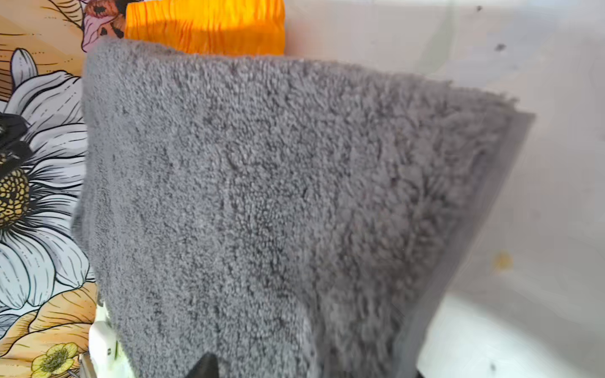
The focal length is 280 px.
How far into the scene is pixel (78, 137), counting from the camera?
Maybe 0.404 m.
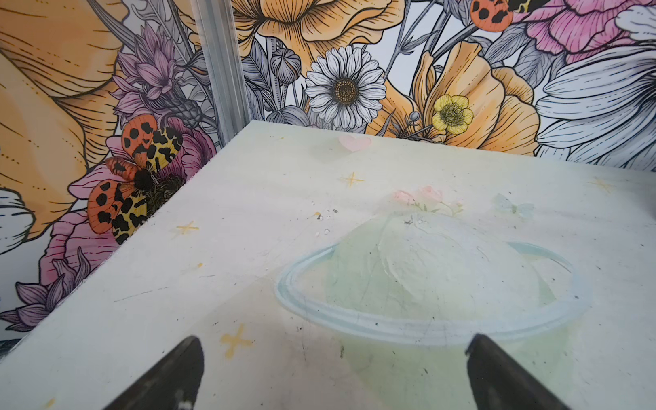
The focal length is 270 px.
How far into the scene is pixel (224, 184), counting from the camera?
Maybe 0.345 m.
